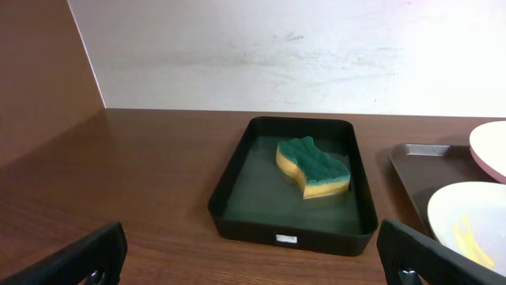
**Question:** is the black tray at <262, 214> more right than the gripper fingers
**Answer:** Yep

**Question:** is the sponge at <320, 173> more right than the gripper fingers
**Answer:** Yep

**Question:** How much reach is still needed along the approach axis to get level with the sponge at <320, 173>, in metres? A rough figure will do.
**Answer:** Around 0.23 metres

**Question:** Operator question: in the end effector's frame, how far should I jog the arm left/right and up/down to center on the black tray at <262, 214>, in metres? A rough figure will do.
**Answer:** Right by 0.01 metres; down by 0.15 metres

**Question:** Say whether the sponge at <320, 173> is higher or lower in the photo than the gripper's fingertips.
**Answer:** Higher

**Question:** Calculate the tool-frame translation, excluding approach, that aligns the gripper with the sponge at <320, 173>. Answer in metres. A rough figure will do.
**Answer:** Right by 0.09 metres; down by 0.12 metres

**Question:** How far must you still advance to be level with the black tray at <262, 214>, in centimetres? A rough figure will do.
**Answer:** Around 19 centimetres

